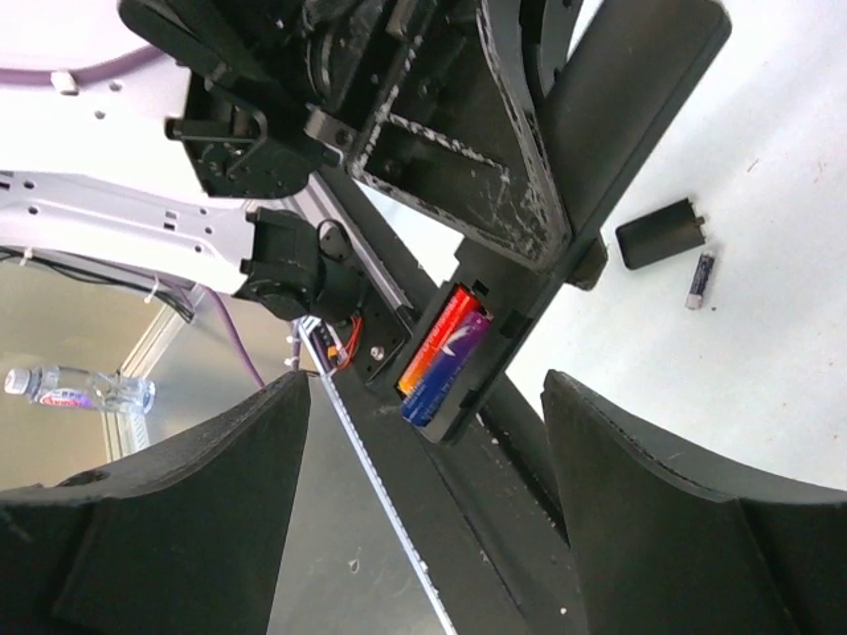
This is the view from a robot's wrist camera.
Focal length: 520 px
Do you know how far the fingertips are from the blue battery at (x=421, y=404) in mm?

23 millimeters

